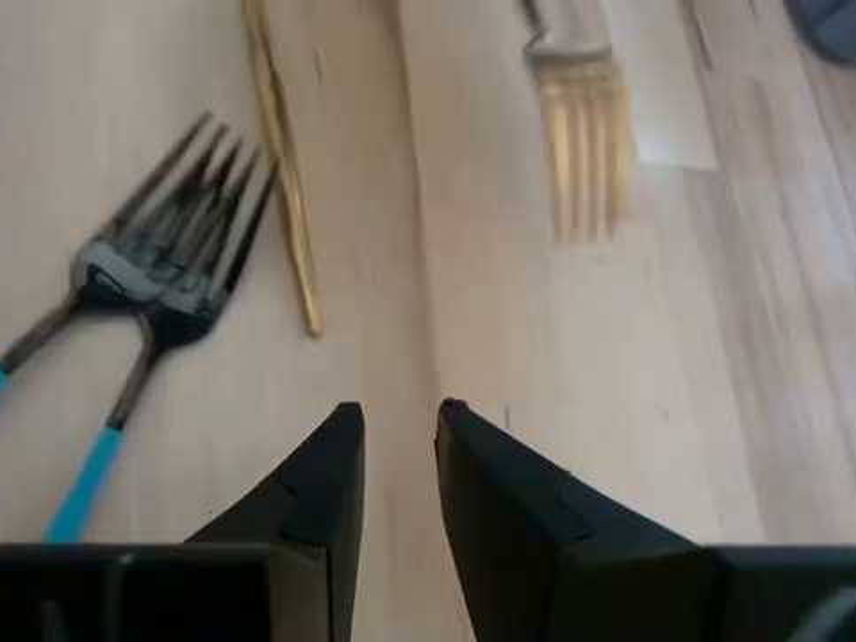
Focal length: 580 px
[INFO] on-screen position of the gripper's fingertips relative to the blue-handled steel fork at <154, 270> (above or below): below
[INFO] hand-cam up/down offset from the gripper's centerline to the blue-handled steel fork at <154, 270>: up: 1.7 cm
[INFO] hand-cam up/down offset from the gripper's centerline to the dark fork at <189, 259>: up: 1.9 cm
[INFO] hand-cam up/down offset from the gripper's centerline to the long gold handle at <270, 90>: up: 6.1 cm
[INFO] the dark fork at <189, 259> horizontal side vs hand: left
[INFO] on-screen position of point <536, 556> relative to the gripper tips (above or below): below
